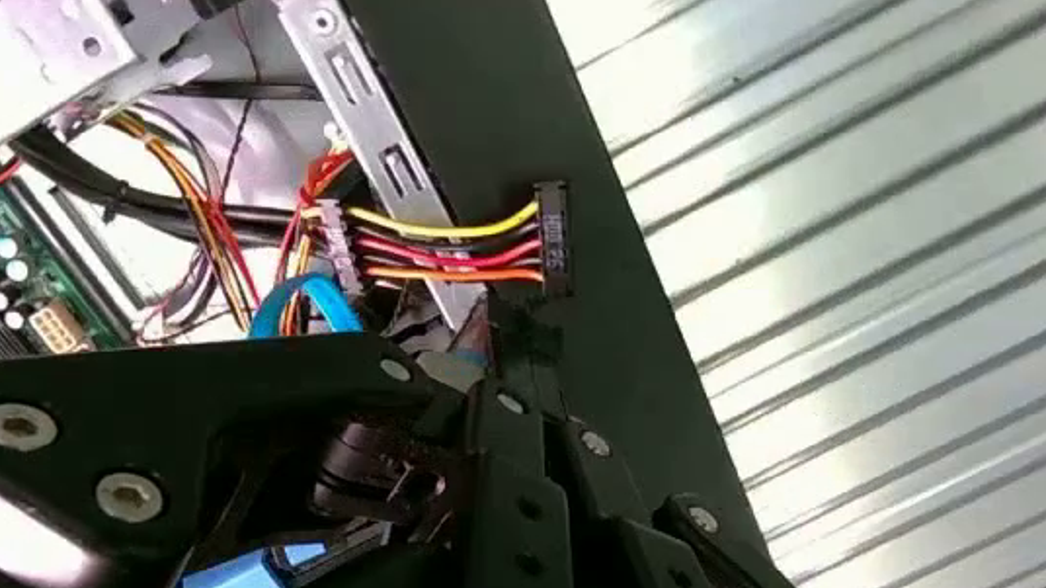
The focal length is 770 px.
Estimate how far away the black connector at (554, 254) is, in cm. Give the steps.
Real span ≈ 2.3 cm
Edge pixels: (549, 182), (557, 295)
Span in the image = √((557 - 549)² + (295 - 182)²) = 113 px
Depth = focal length × real span / span in the image = 770 × 2.3 / 113 = 15.7 cm
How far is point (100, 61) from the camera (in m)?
0.16
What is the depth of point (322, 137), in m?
0.31
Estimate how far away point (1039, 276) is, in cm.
38.2
